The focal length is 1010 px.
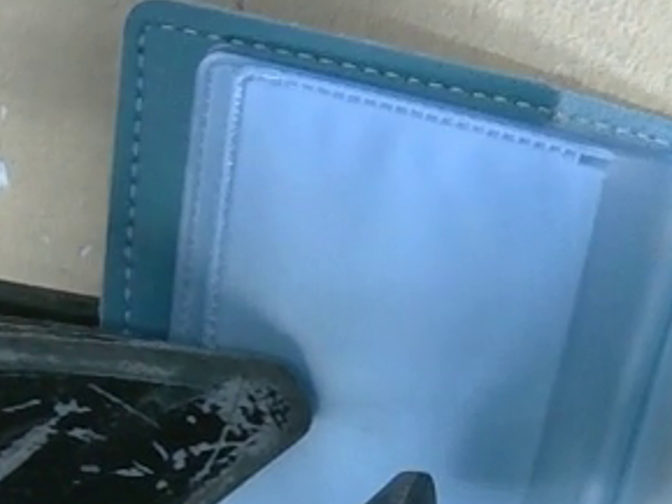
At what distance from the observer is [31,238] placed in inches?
8.39

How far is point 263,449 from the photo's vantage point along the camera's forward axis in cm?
15.1

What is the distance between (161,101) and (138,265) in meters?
0.02

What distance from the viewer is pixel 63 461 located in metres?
0.14

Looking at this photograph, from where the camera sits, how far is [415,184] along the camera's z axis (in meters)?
0.14

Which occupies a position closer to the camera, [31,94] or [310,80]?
[310,80]

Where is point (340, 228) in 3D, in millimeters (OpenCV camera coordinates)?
(1, -3, 146)

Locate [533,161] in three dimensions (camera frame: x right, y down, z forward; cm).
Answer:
(2.7, -1.2, 13.8)

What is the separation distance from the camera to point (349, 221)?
0.478ft

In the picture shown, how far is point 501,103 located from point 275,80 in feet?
0.10

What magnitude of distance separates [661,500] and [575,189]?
5.1 cm

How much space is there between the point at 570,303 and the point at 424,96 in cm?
3.5

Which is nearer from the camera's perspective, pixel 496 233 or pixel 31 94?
pixel 496 233

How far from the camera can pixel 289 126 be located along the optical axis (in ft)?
0.47

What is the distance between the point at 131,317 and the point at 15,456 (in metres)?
0.03

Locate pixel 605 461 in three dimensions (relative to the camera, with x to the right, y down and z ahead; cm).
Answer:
(4.2, 3.2, 15.1)

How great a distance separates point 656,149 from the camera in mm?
137

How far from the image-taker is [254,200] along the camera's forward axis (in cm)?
14.7

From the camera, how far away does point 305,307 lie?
15.1 centimetres

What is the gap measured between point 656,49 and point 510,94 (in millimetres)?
21
